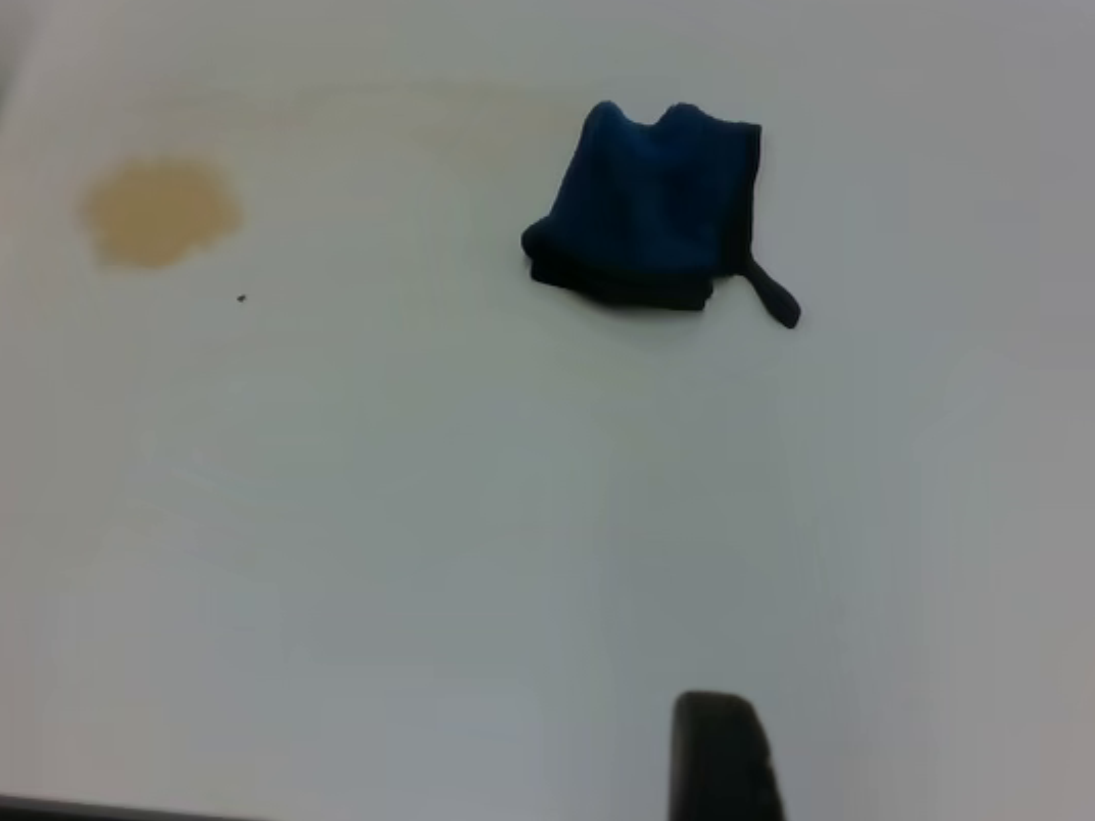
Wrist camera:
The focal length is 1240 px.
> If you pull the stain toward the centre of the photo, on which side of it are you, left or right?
Right
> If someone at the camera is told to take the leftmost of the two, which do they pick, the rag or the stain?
The stain
